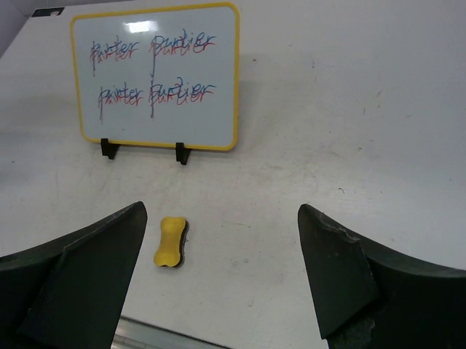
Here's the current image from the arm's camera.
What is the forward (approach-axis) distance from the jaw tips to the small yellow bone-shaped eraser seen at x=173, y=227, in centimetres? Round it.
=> 13 centimetres.
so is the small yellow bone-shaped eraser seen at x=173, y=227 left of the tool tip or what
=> Yes.
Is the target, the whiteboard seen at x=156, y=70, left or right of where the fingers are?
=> Left.
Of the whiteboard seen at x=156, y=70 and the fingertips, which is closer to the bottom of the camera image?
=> The fingertips.
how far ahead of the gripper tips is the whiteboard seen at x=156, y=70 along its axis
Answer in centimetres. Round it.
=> 34 centimetres.
